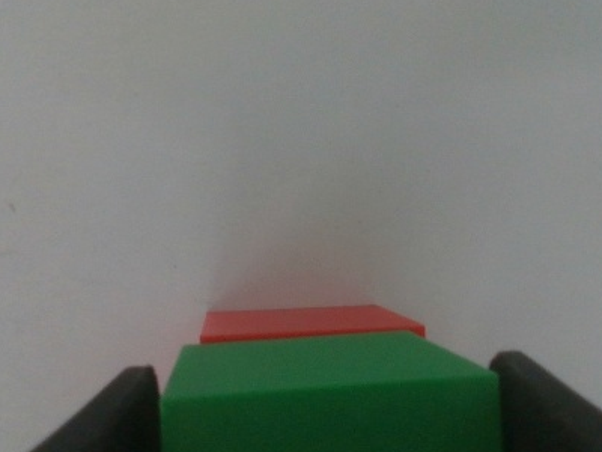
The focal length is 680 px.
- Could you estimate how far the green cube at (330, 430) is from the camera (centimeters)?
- roughly 10.4 centimeters
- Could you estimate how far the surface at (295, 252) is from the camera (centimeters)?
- roughly 19.7 centimeters
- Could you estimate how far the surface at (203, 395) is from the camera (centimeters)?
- roughly 10.2 centimeters
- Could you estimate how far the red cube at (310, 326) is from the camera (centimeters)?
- roughly 17.9 centimeters
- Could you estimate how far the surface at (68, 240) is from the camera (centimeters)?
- roughly 19.1 centimeters
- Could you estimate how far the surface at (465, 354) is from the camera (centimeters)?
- roughly 20.0 centimeters
